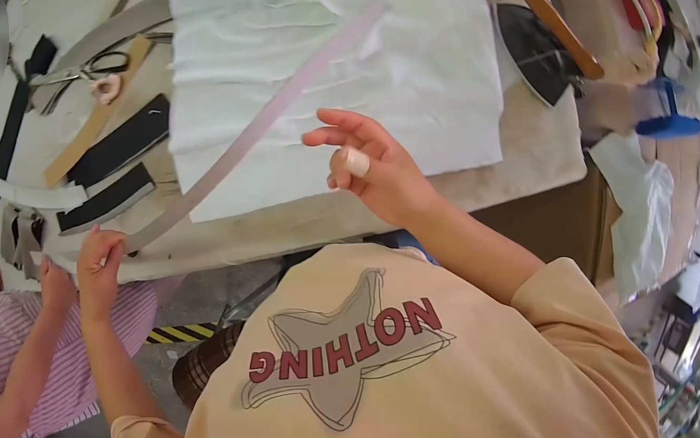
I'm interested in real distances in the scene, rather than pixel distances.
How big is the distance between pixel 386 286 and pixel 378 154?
13.0cm

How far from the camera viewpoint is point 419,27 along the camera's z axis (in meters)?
0.42

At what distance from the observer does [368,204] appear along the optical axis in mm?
357

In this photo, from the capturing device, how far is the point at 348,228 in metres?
0.54

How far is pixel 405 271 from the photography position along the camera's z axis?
29.4cm

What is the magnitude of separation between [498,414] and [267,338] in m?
0.20

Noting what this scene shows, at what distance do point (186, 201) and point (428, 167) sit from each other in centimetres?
35.8

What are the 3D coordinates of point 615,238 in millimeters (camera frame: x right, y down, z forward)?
(715, 73, 672)

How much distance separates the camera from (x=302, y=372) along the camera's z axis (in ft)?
0.77

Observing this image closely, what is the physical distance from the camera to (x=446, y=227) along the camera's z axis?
309mm

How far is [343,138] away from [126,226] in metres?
0.43

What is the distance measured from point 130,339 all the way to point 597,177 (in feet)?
4.30

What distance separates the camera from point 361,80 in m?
0.45

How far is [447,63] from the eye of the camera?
450 mm

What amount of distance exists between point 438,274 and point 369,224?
253mm

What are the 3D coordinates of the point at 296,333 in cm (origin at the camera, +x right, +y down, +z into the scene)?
(-4.7, 10.2, 27.6)

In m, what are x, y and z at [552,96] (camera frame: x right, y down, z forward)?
(0.369, -0.212, 0.483)

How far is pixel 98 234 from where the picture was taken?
1.121 feet
